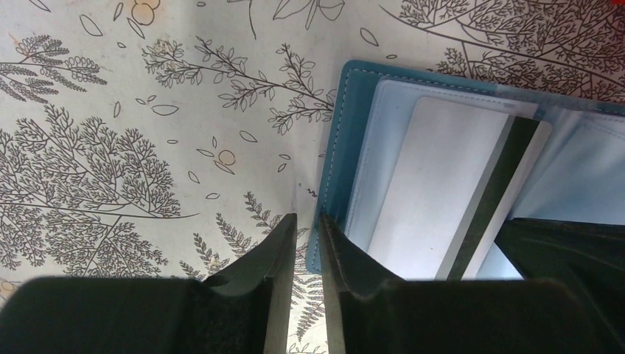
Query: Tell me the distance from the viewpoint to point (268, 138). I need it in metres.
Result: 0.136
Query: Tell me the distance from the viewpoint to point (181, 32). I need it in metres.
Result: 0.119
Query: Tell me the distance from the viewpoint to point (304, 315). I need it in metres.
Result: 0.181
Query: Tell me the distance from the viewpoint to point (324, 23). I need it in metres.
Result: 0.116
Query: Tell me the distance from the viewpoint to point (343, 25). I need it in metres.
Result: 0.116
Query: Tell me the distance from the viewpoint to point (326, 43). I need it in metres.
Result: 0.119
